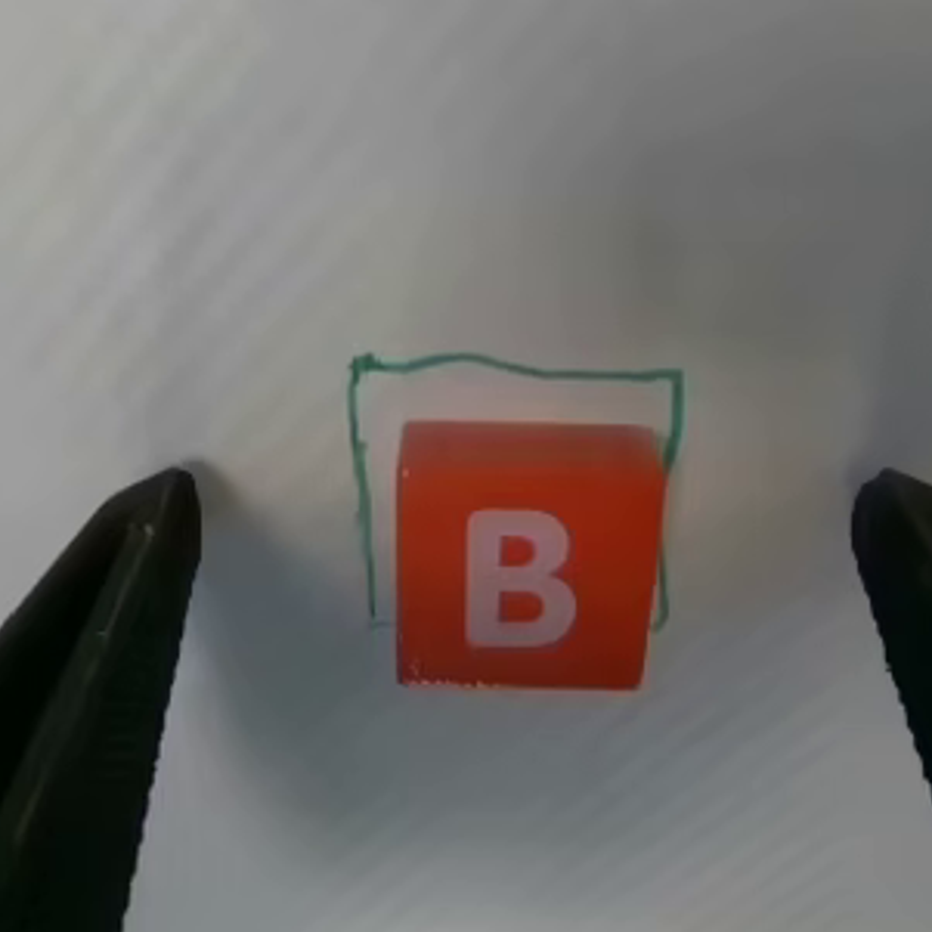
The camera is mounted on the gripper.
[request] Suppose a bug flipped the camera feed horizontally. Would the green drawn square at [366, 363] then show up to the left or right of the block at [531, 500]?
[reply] Right
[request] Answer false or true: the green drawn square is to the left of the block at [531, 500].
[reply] True
